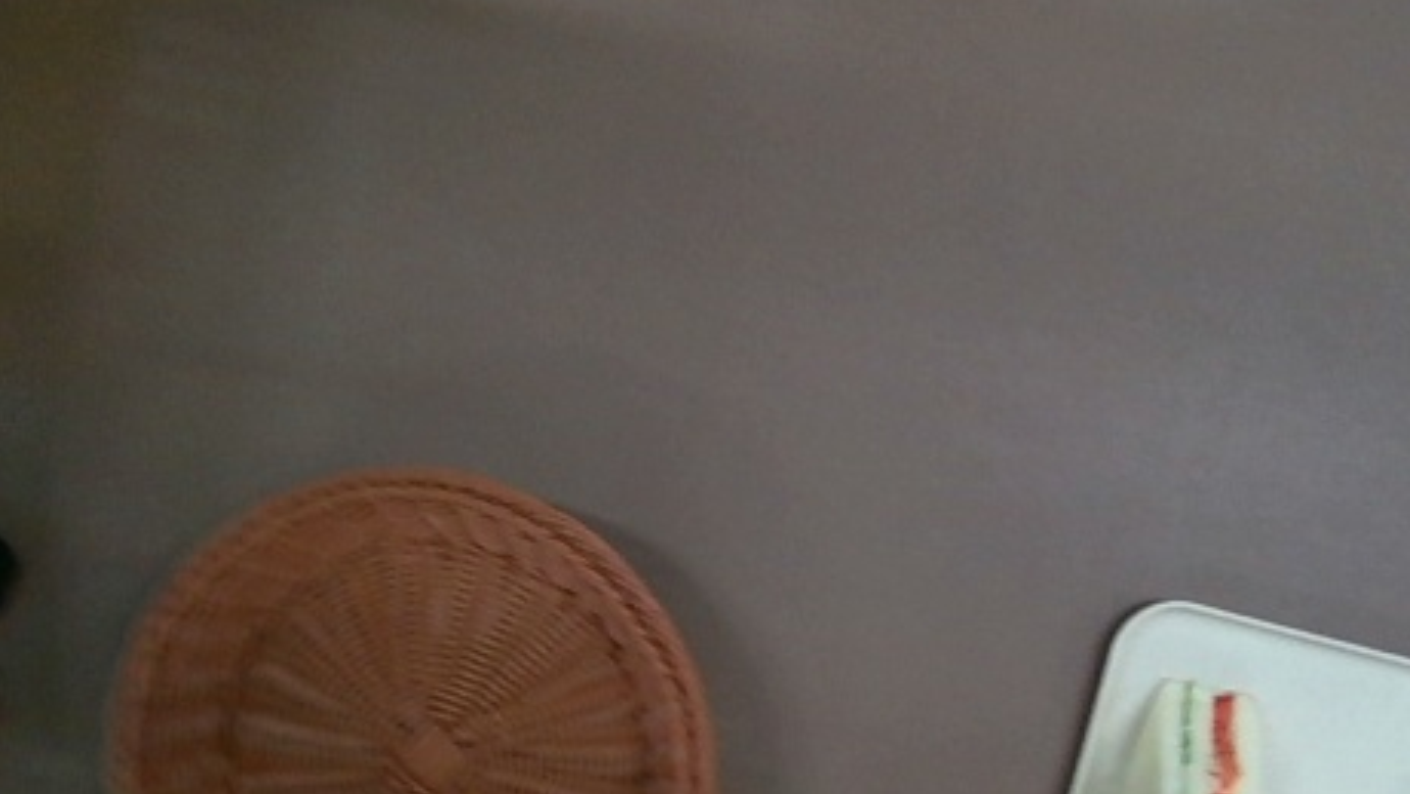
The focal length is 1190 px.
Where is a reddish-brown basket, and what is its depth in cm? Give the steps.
Location: (412, 740)
Edge pixels: (115, 786), (712, 751)
Apparent span = sqrt((712 - 115)^2 + (786 - 751)^2) = 598 px
True span ≈ 29.0 cm
Depth = focal length * true span / apparent span = 1190 * 29.0 / 598 = 57.7 cm
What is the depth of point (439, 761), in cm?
60.5
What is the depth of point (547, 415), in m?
0.60
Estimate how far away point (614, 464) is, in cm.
60.6
